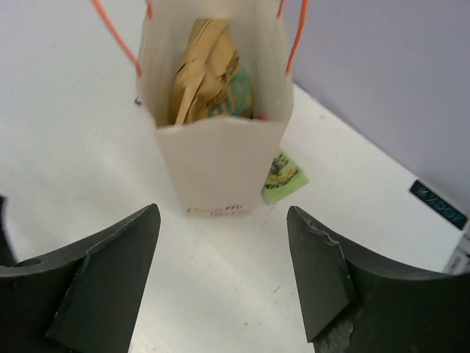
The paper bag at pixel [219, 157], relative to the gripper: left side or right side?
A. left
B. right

A

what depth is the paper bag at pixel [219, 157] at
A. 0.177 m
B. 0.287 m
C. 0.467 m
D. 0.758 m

B

